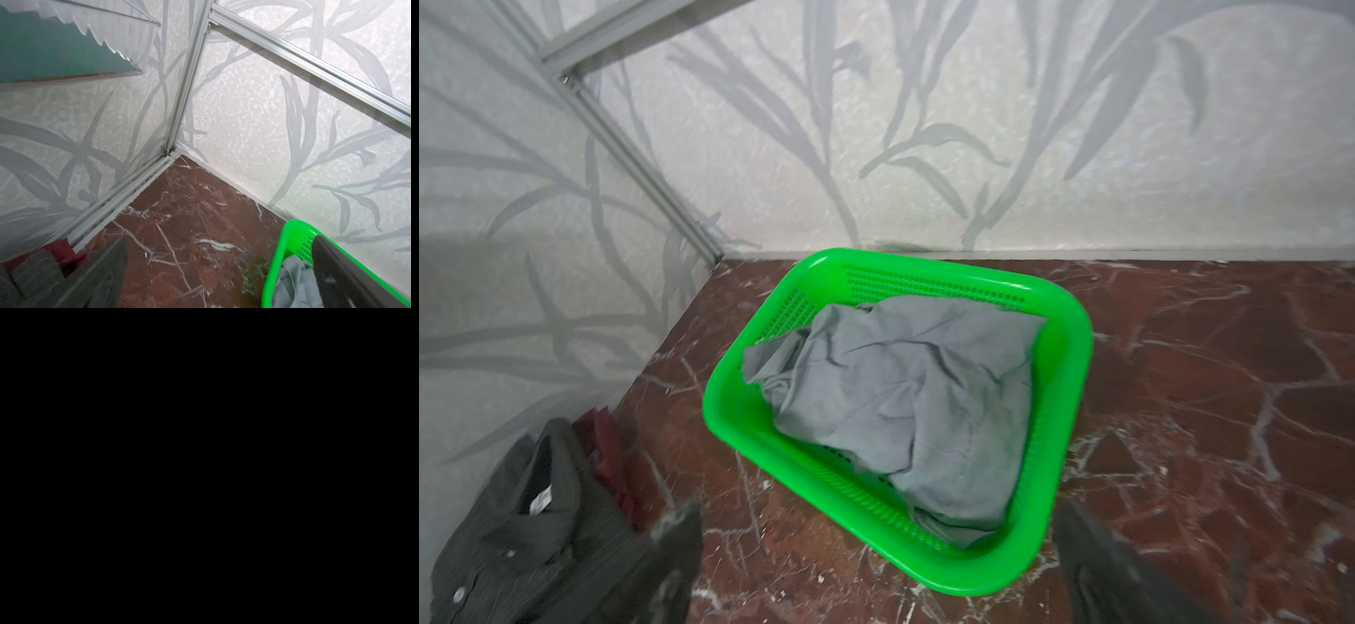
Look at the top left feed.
- How far to go forward till I'm level with the pinstriped shirt @ (34, 271)? Reply in plain English.
- The pinstriped shirt @ (34, 271): 8.5 centimetres.
- Which way, up or down in the wrist camera picture, should the jaws move so they point straight at the pinstriped shirt @ (34, 271)? Reply in plain English.
- Direction: down.
- Sideways adjustment for the pinstriped shirt @ (34, 271)? Reply in plain English.
- My estimate is 23.5 centimetres left.
